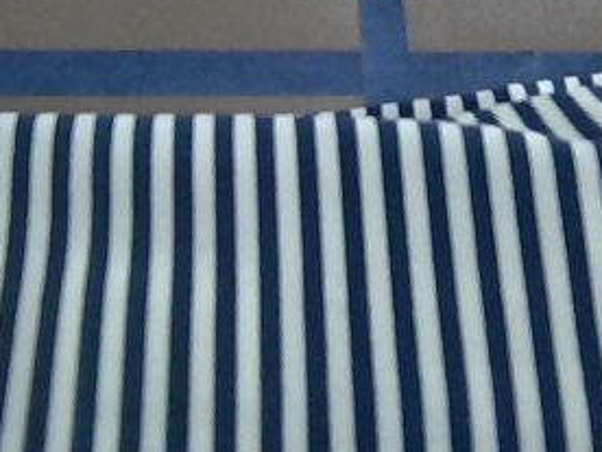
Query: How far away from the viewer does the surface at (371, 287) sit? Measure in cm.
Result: Around 15.6 cm.
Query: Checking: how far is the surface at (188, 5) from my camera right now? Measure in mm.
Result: Depth: 201 mm.
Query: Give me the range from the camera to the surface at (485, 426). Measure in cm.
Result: It's 15.1 cm away.
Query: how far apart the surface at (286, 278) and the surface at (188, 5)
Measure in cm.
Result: About 7.2 cm.
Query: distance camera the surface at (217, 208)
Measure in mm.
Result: Roughly 160 mm.
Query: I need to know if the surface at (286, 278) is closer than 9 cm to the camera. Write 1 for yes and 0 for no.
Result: 0
